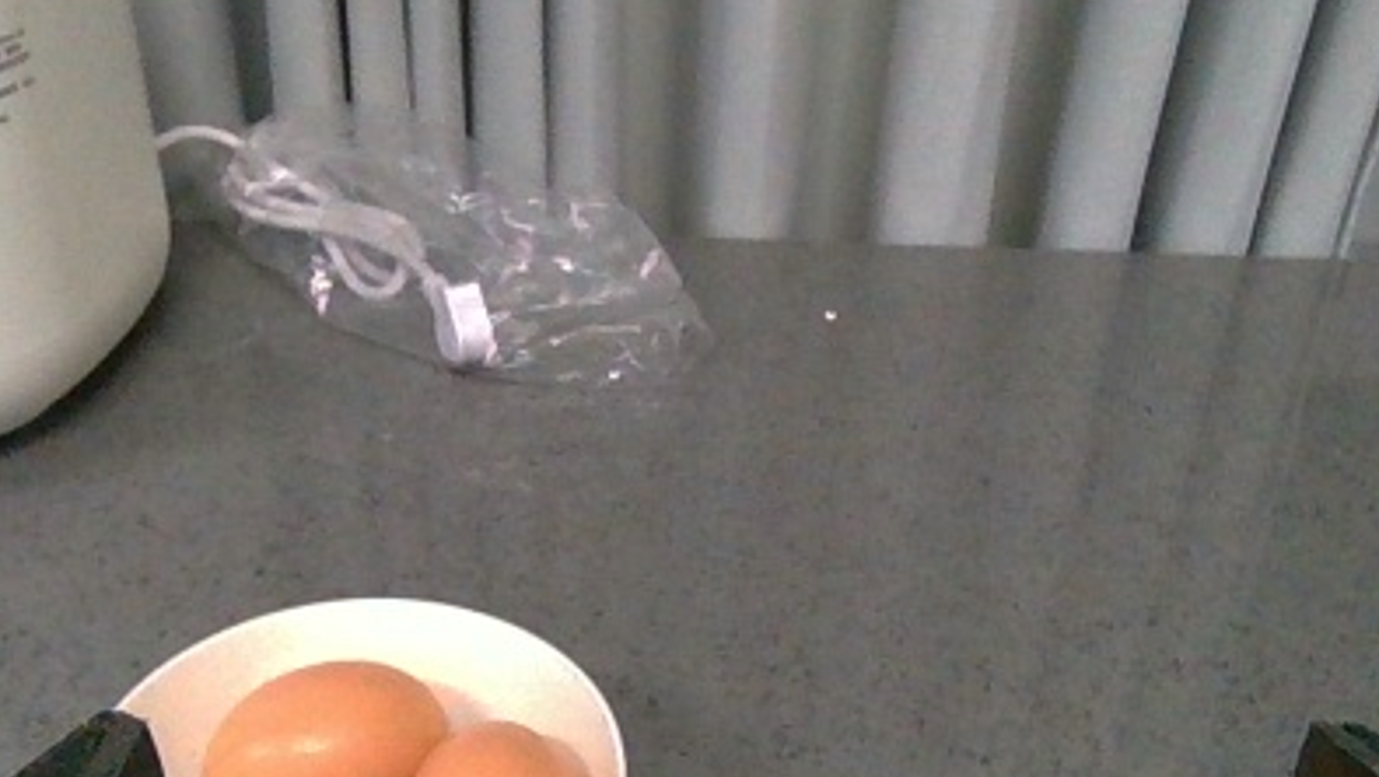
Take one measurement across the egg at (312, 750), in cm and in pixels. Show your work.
Actual size ≈ 5.2 cm
Opposite edges: (208, 750), (428, 750)
Apparent size = 428 − 208 = 220 px
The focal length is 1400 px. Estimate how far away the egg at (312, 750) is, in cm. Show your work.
Distance = focal length × actual size / apparent size = 1400 × 5.2 / 220 = 33.1 cm
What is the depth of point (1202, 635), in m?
0.427
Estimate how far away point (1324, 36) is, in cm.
64.0
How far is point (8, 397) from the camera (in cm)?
47.9
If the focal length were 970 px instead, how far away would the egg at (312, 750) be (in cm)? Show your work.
Distance = focal length × actual size / apparent size = 970 × 5.2 / 220 = 22.9 cm
